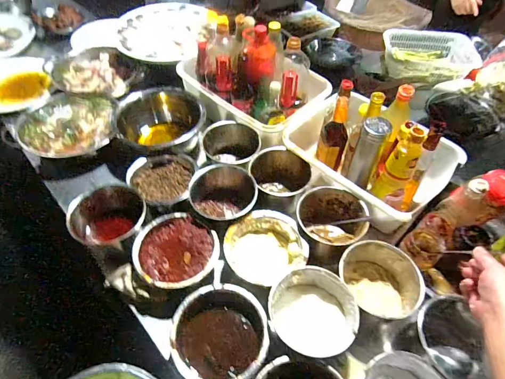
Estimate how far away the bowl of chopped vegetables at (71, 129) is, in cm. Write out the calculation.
Edge pixels: (13, 125), (115, 128)
True span parallel to the image plane ≈ 28.7 cm
Apparent span = √((115 − 13)² + (128 − 125)²) = 102 px
Focal length ≈ 330 px
Distance = focal length × true span ÷ apparent span = 330 × 28.7 ÷ 102 = 92.9 cm
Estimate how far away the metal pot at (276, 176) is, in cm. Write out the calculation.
Edge pixels: (282, 145), (282, 212)
True span parallel to the image plane ≈ 16.8 cm
Apparent span = 212 − 145 = 67 px
Distance = focal length × true span ÷ apparent span = 330 × 16.8 ÷ 67 = 82.7 cm
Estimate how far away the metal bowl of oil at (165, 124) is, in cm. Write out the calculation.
Edge pixels: (114, 120), (205, 120)
True span parallel to the image plane ≈ 25.3 cm
Apparent span = 205 − 114 = 91 px
Distance = focal length × true span ÷ apparent span = 330 × 25.3 ÷ 91 = 91.7 cm
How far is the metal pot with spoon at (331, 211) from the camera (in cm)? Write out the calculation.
Edge pixels: (296, 216), (369, 216)
True span parallel to the image plane ≈ 17.0 cm
Apparent span = 369 − 296 = 73 px
Distance = focal length × true span ÷ apparent span = 330 × 17.0 ÷ 73 = 76.8 cm
